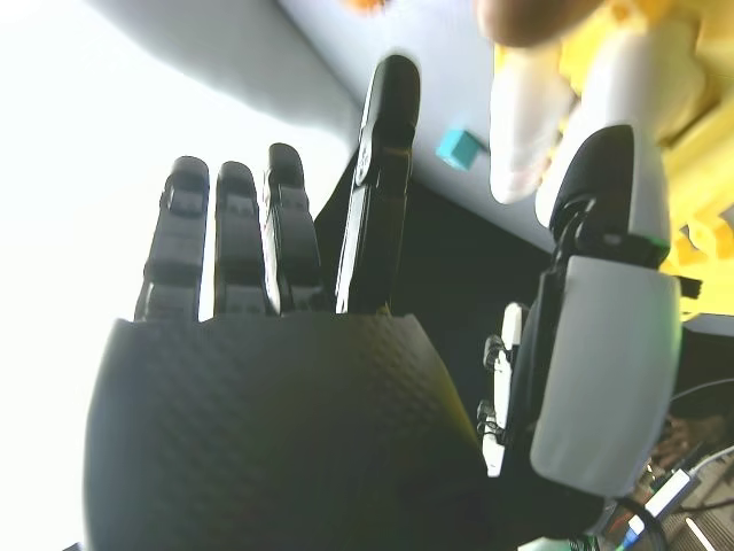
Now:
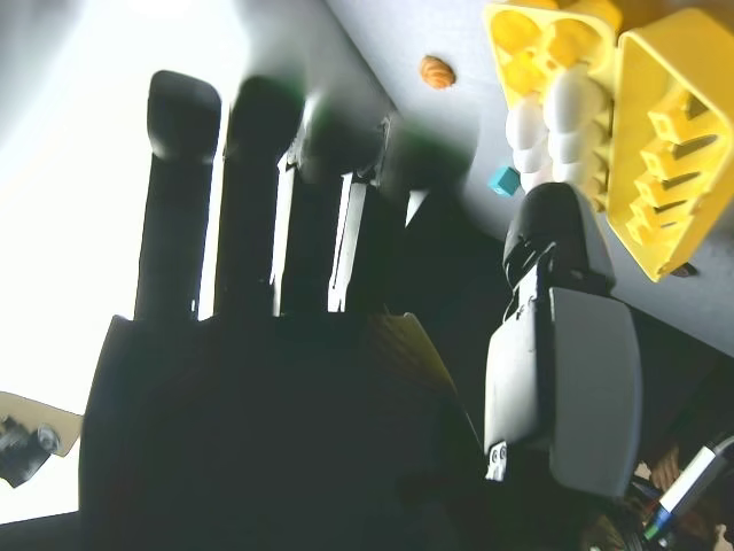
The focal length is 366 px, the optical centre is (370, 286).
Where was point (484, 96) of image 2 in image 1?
[437, 37]
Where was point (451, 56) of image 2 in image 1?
out of view
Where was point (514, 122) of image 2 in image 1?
[496, 106]
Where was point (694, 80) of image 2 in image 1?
out of view
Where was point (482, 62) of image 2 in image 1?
out of view
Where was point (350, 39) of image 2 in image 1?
out of view
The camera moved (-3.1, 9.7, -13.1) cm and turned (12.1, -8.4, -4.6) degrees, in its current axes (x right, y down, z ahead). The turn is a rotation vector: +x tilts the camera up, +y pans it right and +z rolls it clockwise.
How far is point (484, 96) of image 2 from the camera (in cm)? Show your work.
Match in image 1: (437, 37)
Lens distortion: small
Corrected for the turn = (437, 37) rotated by (-12.1, 8.4, 4.6) degrees = (500, 138)
Shift in y = 138 - 96 = 42 px
Pixels from centre = 138 - 286 = -148 px
Depth = (focal length * move down - pixels from centre * move ahead) / shift = (366 * 9.7 - (-148) * (-13.1)) / 42 = (3550.2 - 1938.8) / 42 = 1611.4 / 42 = 38.4 cm
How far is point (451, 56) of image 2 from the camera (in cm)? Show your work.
Match in image 1: out of view, so can't triangulate
Depth ≈ 36.0 cm
